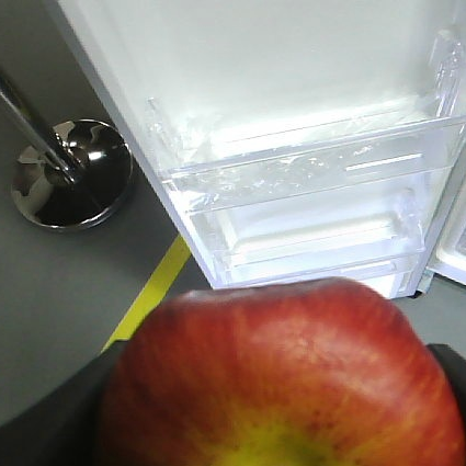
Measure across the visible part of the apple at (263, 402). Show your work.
True size ≈ 6.0 cm
Edges: (102, 402), (455, 402)
Size in pixels = 455 - 102 = 353 px
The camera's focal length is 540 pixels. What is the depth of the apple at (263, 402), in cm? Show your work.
Distance from the camera = focal length · true size / size in pixels = 540 · 6.0 / 353 = 9.2 cm
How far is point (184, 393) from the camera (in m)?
0.086
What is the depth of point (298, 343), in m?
0.087
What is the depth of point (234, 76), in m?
0.468
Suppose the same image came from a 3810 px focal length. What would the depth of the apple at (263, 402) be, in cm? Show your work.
Distance from the camera = focal length · true size / size in pixels = 3810 · 6.0 / 353 = 64.8 cm
